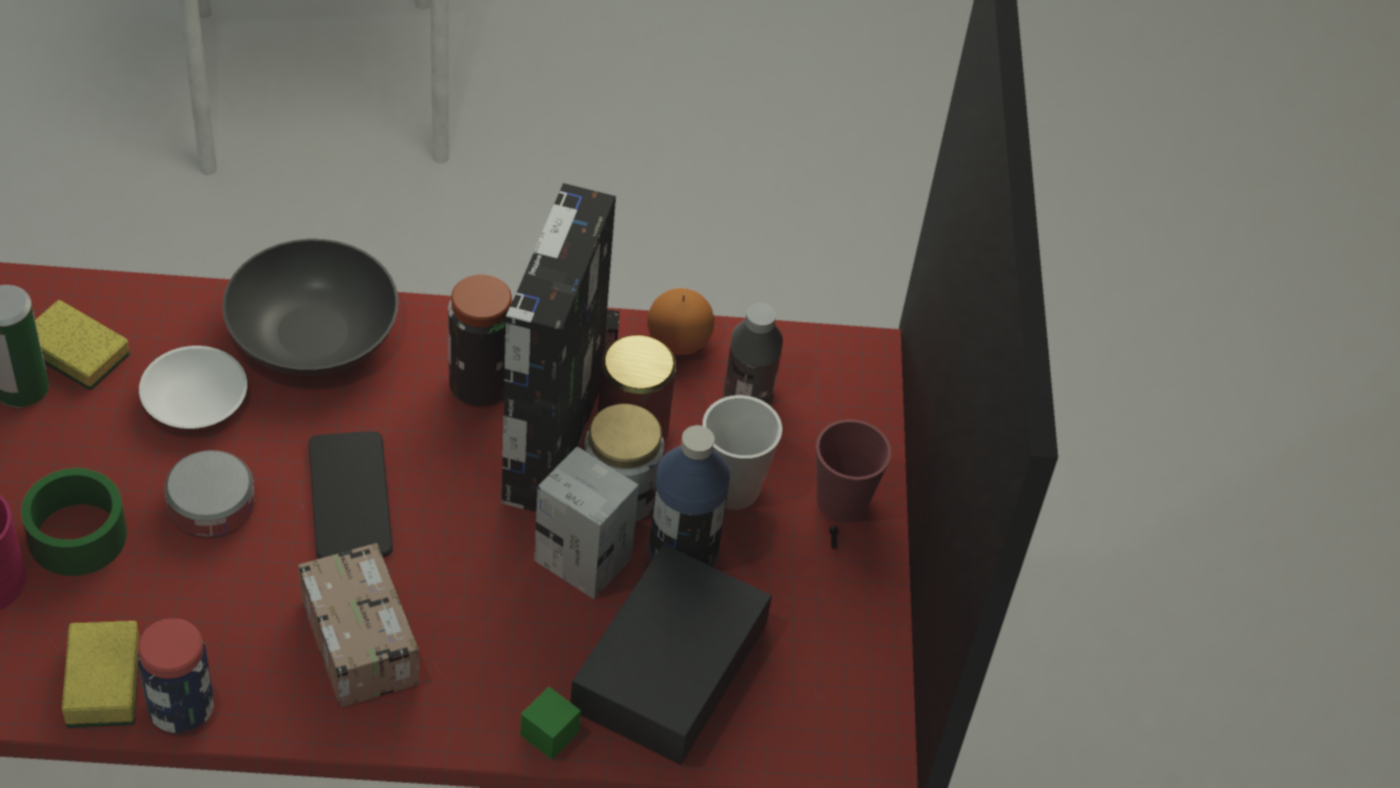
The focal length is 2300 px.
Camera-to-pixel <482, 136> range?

3.87 meters

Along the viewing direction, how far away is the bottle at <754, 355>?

2.32 meters

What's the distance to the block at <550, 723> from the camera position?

2.09 meters

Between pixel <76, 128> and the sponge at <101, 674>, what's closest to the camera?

The sponge at <101, 674>

